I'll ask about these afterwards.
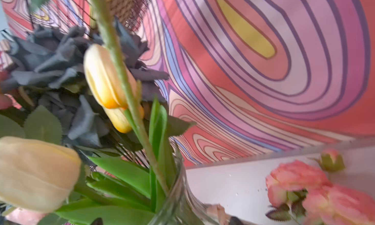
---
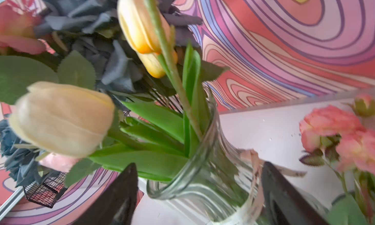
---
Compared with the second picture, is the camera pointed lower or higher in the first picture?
Higher.
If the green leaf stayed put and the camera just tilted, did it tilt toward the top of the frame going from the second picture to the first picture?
Yes.
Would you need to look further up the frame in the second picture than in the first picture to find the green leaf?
Yes.
